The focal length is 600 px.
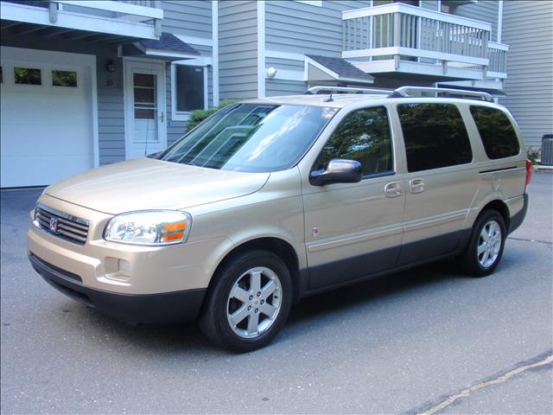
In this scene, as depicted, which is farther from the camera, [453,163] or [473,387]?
[453,163]

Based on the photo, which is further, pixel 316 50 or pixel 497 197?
pixel 316 50

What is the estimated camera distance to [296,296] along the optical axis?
468cm

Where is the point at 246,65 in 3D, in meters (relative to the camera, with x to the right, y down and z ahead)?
(-0.68, -3.23, 13.63)

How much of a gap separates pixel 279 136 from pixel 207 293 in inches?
58.9

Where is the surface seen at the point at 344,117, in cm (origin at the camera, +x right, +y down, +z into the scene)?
(56, -75, 497)

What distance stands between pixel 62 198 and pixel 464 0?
17625mm

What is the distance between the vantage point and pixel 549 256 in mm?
7523

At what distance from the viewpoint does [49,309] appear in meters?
5.23

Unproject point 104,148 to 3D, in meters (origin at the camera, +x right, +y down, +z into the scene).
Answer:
(-3.43, -1.18, 12.00)

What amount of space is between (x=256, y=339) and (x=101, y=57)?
8851 millimetres

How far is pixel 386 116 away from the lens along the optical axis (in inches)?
210

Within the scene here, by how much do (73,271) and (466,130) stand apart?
4040 millimetres

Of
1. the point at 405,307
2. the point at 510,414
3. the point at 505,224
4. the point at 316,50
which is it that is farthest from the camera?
the point at 316,50

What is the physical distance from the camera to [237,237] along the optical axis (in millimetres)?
4121

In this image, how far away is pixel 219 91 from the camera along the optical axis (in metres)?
14.2

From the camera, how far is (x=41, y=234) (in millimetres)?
4516

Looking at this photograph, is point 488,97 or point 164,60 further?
point 164,60

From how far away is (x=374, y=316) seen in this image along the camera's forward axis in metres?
5.19

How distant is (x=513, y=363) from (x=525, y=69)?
61.8ft

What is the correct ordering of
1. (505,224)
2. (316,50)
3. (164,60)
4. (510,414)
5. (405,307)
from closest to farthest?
(510,414)
(405,307)
(505,224)
(164,60)
(316,50)

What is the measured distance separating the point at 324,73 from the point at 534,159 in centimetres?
799

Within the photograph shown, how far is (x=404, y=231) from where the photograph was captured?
17.5ft
